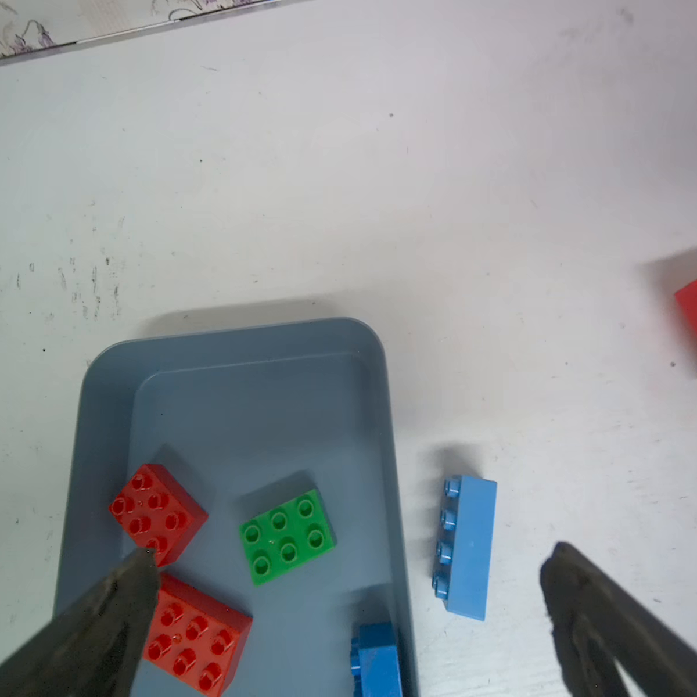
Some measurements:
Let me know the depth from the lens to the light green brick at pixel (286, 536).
9 inches
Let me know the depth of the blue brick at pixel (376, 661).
8 inches
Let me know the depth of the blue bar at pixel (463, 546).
8 inches
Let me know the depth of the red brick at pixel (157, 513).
9 inches
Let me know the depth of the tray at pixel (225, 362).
11 inches
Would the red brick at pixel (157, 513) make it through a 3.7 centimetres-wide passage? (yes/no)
No
